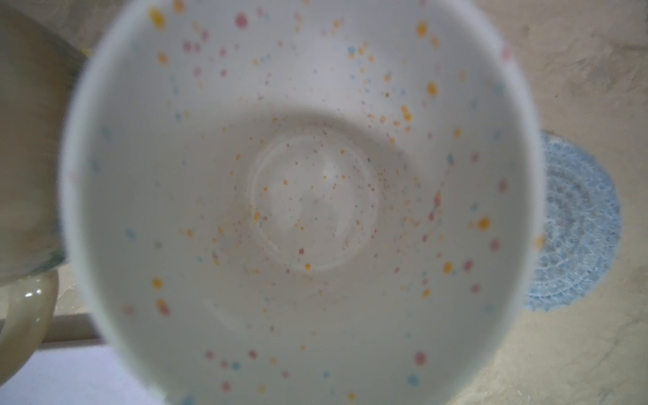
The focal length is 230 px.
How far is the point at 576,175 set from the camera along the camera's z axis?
145 millimetres

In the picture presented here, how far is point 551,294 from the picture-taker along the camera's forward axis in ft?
0.48

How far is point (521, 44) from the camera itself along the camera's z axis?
150 millimetres

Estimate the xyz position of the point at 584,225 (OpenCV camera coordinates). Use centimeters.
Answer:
(16.8, 1.5, 14.5)

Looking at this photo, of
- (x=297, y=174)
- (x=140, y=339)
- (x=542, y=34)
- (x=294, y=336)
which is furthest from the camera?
(x=542, y=34)

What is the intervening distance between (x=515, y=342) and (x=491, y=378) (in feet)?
0.09

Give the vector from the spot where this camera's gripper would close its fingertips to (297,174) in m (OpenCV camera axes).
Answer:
(-0.012, -0.063, 0.032)

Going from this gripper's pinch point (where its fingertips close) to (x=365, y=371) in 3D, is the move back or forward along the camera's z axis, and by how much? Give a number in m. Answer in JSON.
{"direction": "back", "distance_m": 0.042}

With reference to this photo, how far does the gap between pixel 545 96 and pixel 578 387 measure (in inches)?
7.27

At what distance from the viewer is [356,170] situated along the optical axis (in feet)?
0.41

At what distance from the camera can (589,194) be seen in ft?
0.47

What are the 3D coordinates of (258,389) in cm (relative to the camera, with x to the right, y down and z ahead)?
(-1.3, 3.8, 4.9)

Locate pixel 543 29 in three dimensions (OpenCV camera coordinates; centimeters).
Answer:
(14.7, -10.5, 15.0)

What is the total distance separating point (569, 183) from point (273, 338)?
195 millimetres

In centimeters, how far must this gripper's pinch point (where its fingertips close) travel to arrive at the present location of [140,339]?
6.6

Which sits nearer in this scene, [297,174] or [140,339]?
[140,339]

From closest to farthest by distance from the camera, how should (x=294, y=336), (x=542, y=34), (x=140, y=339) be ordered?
(x=140, y=339)
(x=294, y=336)
(x=542, y=34)

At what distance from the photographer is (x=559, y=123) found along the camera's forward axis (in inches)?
5.95

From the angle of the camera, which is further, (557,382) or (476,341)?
(557,382)

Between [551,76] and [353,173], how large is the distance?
0.15 m

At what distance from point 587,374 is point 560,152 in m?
0.14

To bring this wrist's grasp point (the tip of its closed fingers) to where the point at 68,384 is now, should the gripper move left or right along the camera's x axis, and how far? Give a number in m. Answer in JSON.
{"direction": "left", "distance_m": 0.152}

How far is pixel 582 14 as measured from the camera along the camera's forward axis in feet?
0.50

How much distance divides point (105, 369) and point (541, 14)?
348mm

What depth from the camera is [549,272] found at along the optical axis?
14.6cm

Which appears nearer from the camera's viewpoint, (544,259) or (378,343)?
(378,343)

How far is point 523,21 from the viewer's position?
15.0cm
